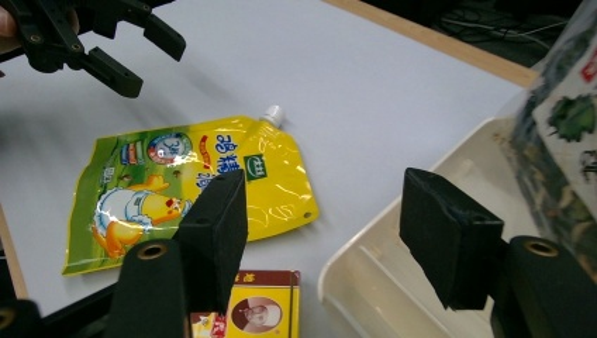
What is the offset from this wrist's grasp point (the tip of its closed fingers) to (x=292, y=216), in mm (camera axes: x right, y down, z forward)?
(-14, 32, 138)

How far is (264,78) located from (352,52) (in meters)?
0.128

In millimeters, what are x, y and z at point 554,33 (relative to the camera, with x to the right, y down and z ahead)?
(1342, -712, 1595)

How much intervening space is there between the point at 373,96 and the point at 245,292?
0.259m

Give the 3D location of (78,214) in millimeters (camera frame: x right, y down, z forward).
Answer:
(-182, 38, 252)

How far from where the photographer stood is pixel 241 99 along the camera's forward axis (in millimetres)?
368

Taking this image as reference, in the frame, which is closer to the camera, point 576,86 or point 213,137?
point 576,86

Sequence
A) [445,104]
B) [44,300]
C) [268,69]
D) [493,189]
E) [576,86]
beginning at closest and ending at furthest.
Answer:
[576,86] → [44,300] → [493,189] → [445,104] → [268,69]

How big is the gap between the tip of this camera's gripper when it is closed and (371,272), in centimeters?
11.8

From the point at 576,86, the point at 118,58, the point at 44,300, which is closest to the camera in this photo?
the point at 576,86

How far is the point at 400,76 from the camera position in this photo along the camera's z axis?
1.245 feet

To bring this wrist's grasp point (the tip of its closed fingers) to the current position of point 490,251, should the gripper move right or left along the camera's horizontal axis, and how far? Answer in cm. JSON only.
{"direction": "right", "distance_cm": 3.5}

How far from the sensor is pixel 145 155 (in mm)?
293

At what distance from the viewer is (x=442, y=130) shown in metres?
0.320

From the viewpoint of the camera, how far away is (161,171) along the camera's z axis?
0.281 m

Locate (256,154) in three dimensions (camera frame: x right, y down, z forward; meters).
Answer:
(-0.040, -0.014, 0.300)

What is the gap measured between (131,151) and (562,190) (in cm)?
34.0

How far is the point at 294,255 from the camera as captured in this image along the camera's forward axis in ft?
0.805

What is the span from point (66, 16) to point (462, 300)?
0.322m

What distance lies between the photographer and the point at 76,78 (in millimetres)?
411

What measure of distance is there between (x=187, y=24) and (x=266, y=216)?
390mm

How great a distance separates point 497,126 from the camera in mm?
257

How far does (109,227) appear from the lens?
245mm

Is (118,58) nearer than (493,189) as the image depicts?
No

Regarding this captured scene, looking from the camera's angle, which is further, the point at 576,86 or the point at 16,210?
the point at 16,210

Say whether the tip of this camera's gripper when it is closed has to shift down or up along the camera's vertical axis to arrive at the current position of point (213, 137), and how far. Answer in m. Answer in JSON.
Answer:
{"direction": "up", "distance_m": 0.039}

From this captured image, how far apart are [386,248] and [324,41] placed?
319mm
